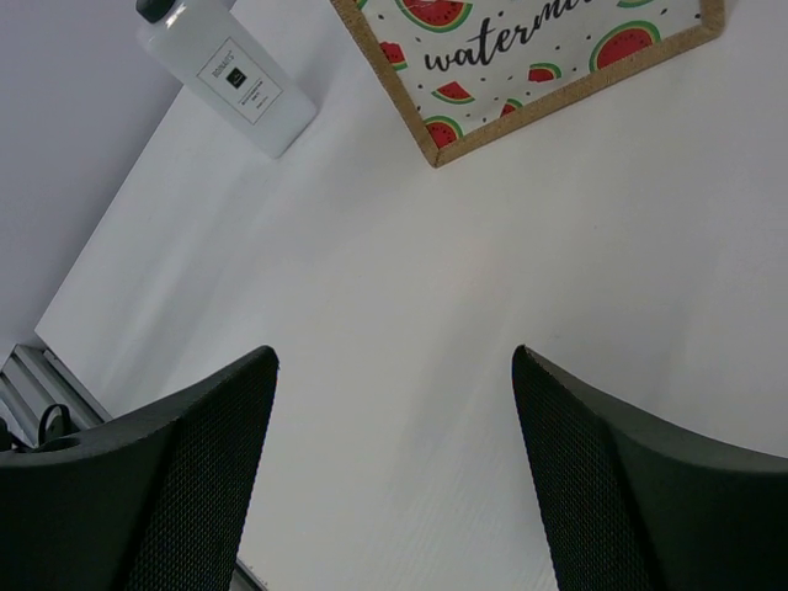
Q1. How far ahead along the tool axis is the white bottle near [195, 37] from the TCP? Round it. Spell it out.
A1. Thirty-five centimetres

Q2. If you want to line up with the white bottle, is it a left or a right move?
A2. Left

